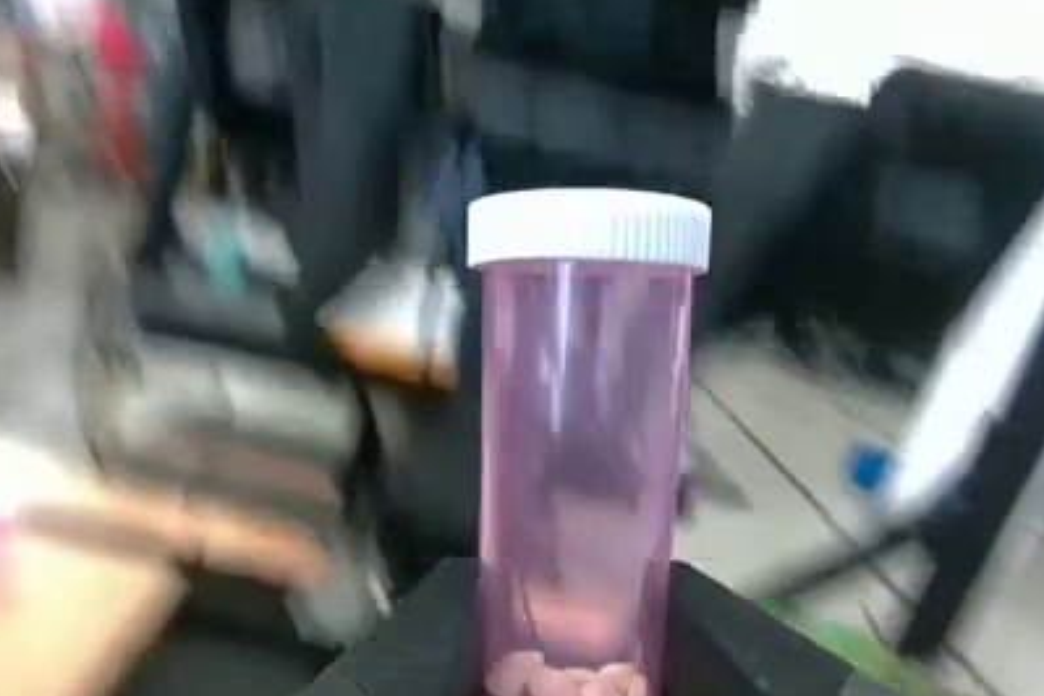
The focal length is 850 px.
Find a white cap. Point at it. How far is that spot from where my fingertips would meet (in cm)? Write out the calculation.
Where the fingertips would meet: pixel (567, 598), depth ~ 11.0 cm
White cap: pixel (595, 223), depth ~ 7.9 cm
Ahead = object depth - fingertip depth = 7.9 - 11.0 = -3.1 cm
Right of the fingertips ~ 0.0 cm
Down from the fingertips ~ -4.0 cm
Total distance = sqrt(ahead**2 + right**2 + down**2) = sqrt((-3.1)**2 + 0.0**2 + (-4.0)**2) = 5.1 cm
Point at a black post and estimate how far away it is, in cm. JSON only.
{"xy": [961, 550], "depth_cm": 58.4}
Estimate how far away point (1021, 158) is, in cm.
15.2
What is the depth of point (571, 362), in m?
0.083
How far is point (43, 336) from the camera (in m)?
3.472
